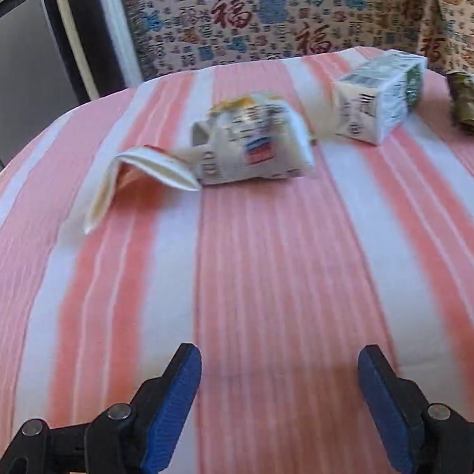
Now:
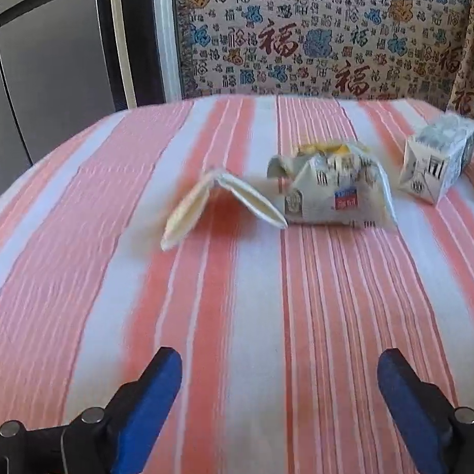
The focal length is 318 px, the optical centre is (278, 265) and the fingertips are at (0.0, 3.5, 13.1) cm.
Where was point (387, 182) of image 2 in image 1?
[302, 126]
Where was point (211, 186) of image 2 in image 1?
[117, 164]
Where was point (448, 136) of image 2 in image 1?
[382, 72]
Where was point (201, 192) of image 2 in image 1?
[109, 172]
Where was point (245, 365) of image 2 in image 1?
[157, 335]
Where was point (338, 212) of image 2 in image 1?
[254, 167]
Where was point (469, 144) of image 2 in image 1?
[412, 78]
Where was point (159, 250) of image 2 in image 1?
[86, 235]
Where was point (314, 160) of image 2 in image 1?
[222, 117]
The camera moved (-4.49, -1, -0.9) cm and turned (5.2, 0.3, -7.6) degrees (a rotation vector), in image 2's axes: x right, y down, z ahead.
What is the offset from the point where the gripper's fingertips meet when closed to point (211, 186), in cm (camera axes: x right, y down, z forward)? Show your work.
Match in image 1: (117, 164)
Lens distortion: too large to triangulate
Depth ≈ 16.0 cm
Right of the camera ≈ -3.5 cm
Down from the camera ≈ -4.1 cm
From the fingertips = (right, down, depth) − fingertips = (-3.5, -4.1, 16.0) − (0.0, 3.5, 13.1) = (-3.5, -7.6, 2.9) cm
Between the fingers? no
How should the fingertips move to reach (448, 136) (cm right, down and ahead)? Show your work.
Match in image 1: (382, 72)
Lens distortion: too large to triangulate
Depth ≈ 21.8 cm
Right of the camera ≈ 13.9 cm
Down from the camera ≈ -10.5 cm
From the fingertips = (right, down, depth) − fingertips = (13.9, -10.5, 21.8) − (0.0, 3.5, 13.1) = (13.9, -14.0, 8.7) cm
Between the fingers? no
